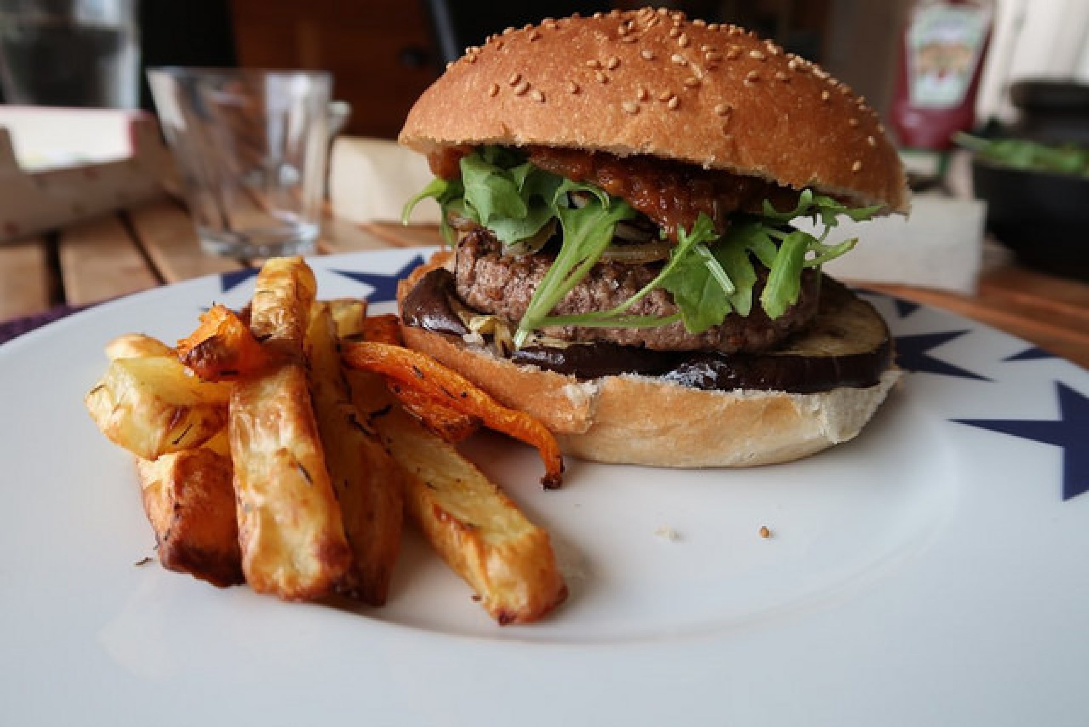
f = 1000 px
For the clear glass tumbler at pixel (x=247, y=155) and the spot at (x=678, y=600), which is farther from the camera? The clear glass tumbler at pixel (x=247, y=155) is farther.
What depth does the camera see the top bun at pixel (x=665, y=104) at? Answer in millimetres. Around 222mm.
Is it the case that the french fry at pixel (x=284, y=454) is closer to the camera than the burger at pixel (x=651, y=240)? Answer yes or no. yes
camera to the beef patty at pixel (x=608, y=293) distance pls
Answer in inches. 9.5in from the camera.
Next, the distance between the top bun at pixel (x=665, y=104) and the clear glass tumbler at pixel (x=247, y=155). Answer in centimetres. That's roughly 23.6cm.
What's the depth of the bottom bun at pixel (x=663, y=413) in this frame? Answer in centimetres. Somewhere near 23.3cm.
